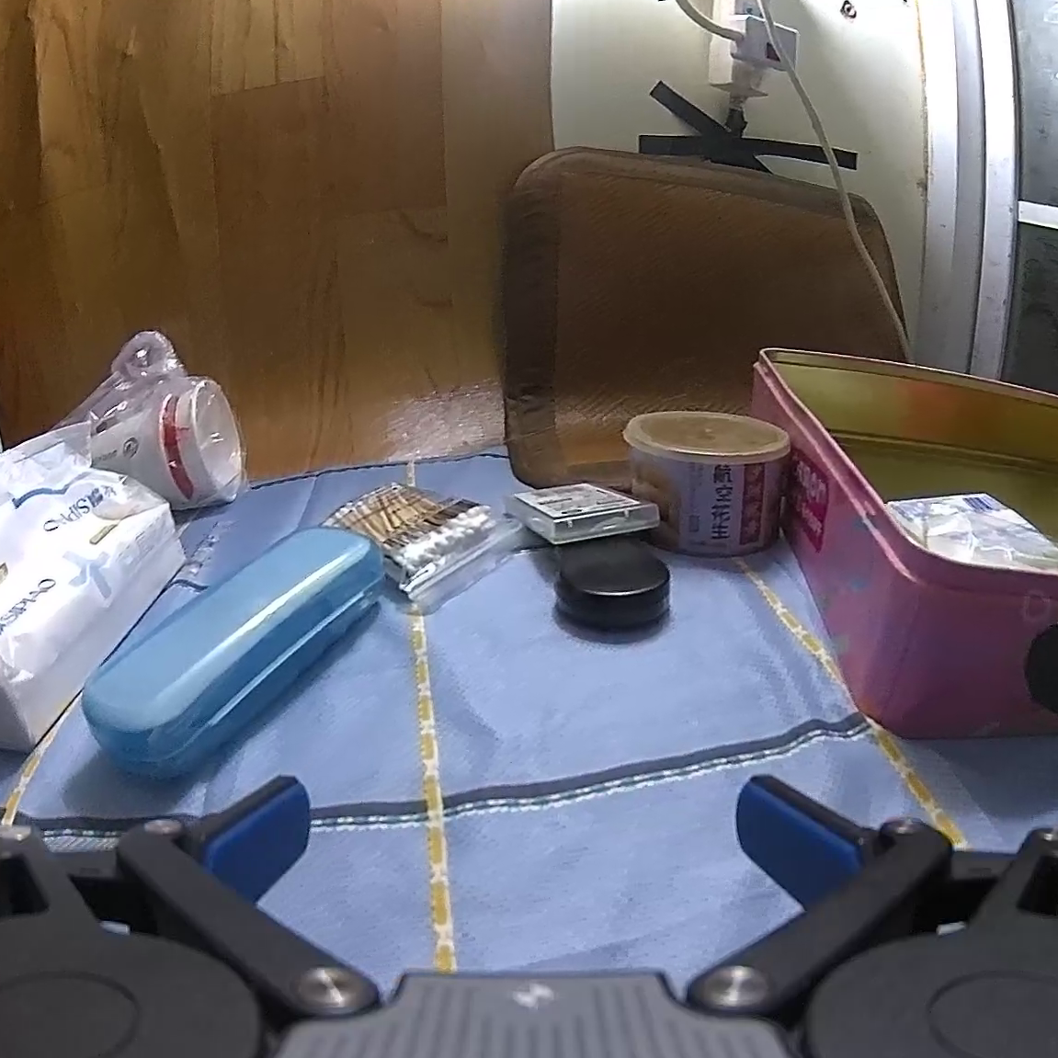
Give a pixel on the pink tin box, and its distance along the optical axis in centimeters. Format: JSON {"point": [929, 635], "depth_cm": 19.5}
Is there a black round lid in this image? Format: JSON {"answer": true}
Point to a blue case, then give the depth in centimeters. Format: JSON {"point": [230, 650], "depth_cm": 21.6}
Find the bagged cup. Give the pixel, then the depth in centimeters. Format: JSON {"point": [176, 435], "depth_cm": 39.2}
